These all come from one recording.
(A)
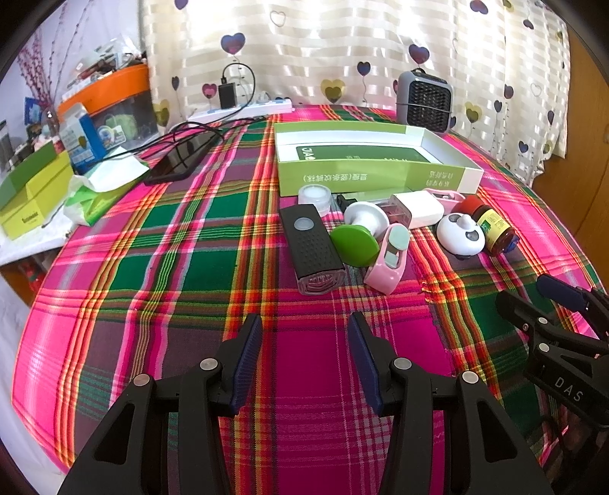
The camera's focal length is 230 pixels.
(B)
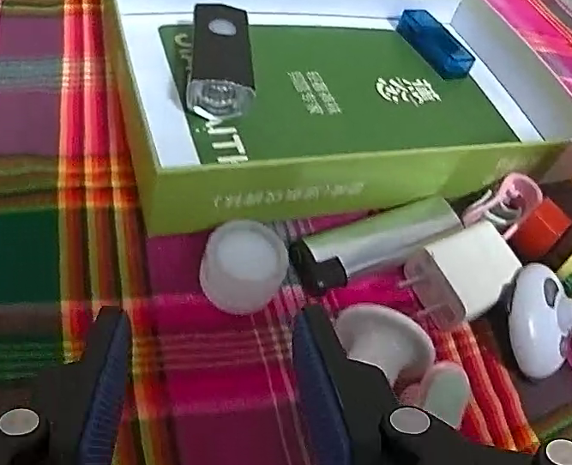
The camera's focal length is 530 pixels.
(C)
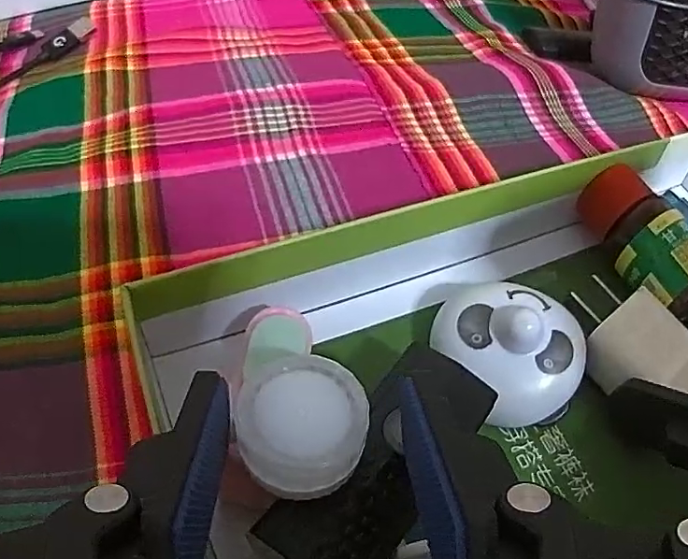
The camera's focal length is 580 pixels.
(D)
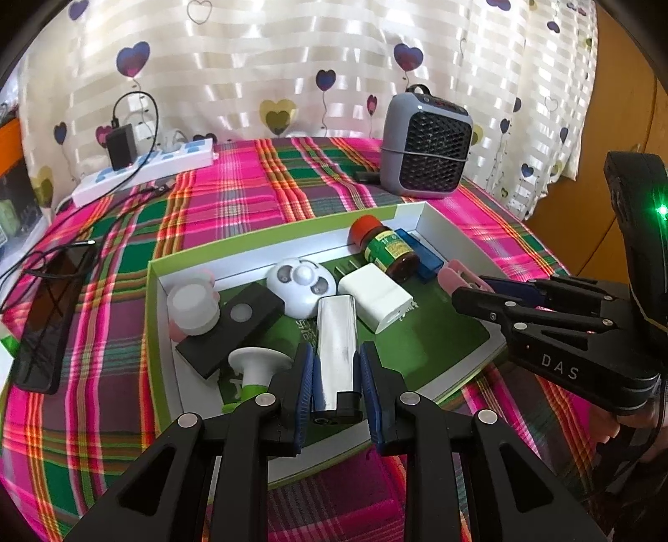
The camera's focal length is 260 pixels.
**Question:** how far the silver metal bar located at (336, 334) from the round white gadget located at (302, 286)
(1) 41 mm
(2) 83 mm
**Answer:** (1)

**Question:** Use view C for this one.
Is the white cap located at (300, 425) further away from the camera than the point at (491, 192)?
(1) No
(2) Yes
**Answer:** (1)

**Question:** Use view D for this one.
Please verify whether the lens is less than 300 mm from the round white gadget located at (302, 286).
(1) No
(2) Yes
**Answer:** (2)

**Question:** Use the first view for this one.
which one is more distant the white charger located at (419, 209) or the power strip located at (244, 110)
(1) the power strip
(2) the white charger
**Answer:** (1)

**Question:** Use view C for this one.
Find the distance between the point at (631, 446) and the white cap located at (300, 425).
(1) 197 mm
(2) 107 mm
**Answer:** (2)

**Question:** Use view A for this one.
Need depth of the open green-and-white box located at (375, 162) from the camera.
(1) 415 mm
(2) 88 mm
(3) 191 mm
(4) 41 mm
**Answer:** (3)

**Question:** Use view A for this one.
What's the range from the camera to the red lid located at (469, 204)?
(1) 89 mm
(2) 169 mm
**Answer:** (2)

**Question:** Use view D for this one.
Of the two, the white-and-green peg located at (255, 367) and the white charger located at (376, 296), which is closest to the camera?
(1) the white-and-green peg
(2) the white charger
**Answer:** (1)

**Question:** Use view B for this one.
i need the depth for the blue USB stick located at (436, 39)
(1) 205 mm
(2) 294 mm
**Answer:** (2)

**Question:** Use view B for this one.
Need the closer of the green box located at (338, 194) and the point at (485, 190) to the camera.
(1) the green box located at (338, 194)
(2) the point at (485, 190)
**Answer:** (1)

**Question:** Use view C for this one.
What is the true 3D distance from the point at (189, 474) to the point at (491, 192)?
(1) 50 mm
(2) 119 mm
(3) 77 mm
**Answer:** (2)

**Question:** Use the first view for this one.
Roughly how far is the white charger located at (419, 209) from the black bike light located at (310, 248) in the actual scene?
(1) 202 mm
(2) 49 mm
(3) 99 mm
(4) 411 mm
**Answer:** (3)

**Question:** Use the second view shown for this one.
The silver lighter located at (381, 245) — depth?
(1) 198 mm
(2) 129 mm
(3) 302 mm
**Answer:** (1)

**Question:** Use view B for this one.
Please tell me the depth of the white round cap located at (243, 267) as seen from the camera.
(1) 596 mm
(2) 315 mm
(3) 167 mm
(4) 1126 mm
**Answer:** (3)

